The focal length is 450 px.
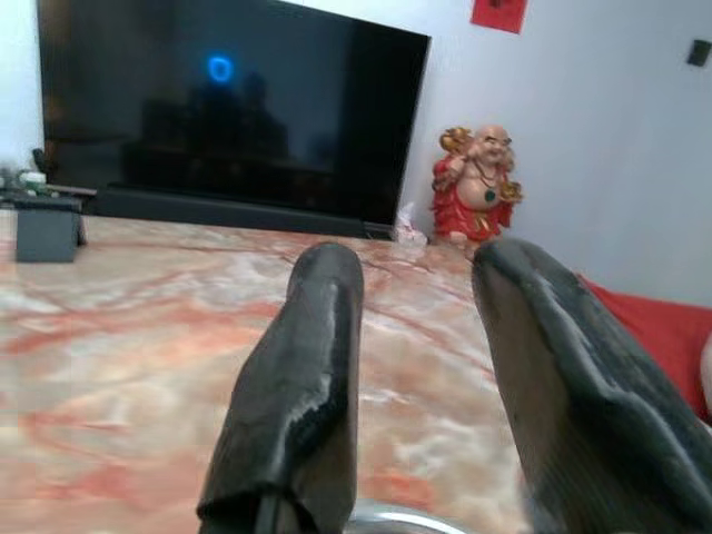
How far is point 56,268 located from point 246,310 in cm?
25.7

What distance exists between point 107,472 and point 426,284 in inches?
20.41

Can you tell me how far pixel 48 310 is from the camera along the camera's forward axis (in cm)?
45.5

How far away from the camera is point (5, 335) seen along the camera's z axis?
0.402 meters

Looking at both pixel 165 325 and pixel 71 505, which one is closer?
pixel 71 505

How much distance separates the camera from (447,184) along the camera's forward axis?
4.761 ft

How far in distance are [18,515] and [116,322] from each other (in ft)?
0.758

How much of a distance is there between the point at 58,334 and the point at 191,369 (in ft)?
0.455

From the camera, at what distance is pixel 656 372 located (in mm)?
64

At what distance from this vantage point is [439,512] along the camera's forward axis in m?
0.286

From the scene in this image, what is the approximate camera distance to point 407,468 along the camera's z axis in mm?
318

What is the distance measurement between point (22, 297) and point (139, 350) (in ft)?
0.576

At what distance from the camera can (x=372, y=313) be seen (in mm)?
567

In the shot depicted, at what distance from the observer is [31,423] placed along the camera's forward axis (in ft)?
1.005

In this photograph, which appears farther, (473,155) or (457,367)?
(473,155)

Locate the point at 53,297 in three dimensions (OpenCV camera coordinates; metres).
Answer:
(-0.329, 0.040, 0.485)

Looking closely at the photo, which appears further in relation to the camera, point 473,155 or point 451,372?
point 473,155

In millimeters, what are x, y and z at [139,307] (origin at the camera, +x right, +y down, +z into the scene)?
(-238, 51, 491)

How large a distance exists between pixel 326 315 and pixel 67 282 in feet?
1.856

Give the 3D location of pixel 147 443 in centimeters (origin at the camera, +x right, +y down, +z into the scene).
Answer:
(-14.2, 12.5, 30.4)

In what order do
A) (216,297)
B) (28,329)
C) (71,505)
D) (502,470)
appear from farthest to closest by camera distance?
(216,297)
(28,329)
(502,470)
(71,505)

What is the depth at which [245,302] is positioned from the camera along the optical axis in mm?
543

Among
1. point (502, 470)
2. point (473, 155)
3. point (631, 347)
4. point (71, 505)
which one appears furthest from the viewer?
point (473, 155)
